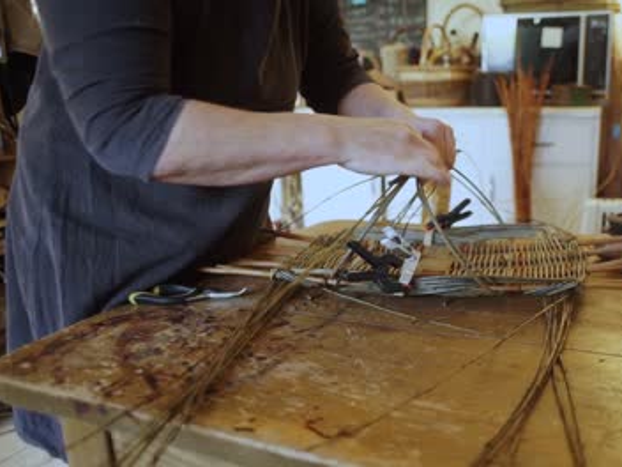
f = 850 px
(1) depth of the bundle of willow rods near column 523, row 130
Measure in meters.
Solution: 3.313 m from the camera.
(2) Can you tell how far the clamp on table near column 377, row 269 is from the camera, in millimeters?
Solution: Estimated at 1415 mm.
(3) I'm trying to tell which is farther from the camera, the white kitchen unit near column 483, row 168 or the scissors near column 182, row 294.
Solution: The white kitchen unit is the more distant one.
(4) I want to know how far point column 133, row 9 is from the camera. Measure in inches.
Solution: Somewhere near 48.1 in.
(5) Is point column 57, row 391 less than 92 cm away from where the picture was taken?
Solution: No
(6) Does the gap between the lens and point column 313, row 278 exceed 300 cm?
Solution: No
